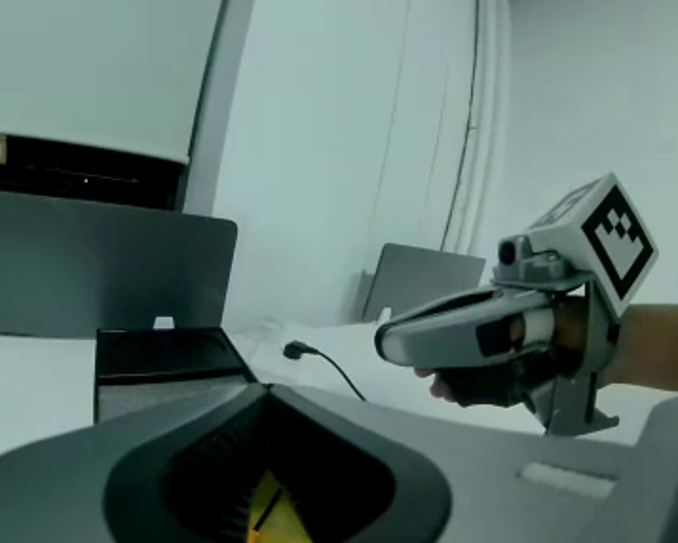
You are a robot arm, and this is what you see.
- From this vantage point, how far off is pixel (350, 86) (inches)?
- 27.1 in.
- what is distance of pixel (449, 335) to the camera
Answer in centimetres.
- 17.1 cm.
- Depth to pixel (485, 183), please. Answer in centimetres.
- 127.0 cm.
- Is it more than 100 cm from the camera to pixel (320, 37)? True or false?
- False.
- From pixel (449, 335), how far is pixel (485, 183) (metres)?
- 1.329 m.
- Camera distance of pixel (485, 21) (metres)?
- 1.083 m.
